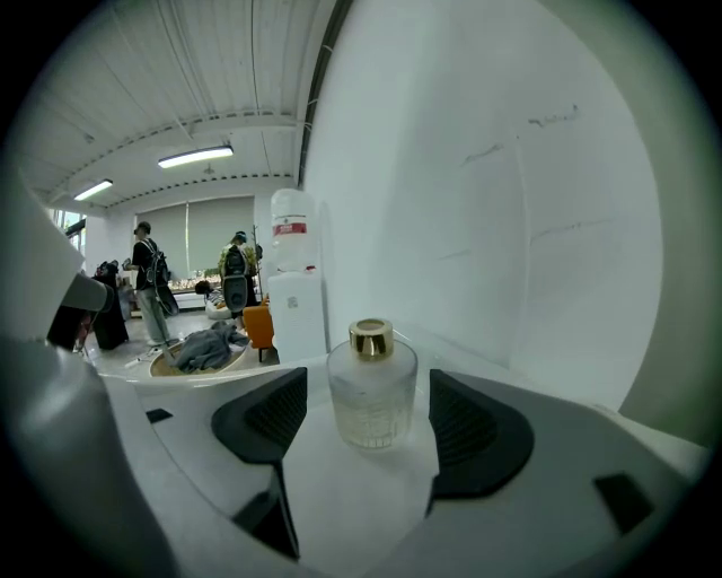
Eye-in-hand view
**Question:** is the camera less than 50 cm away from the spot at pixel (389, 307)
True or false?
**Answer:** true

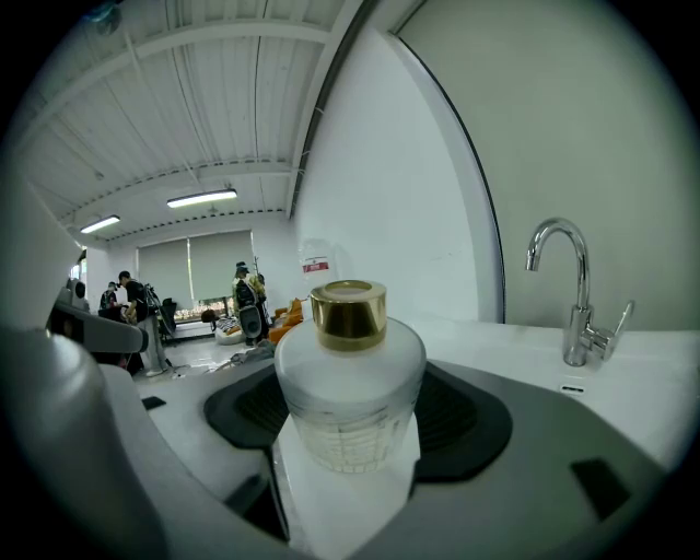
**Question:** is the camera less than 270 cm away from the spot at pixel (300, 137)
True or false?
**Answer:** true

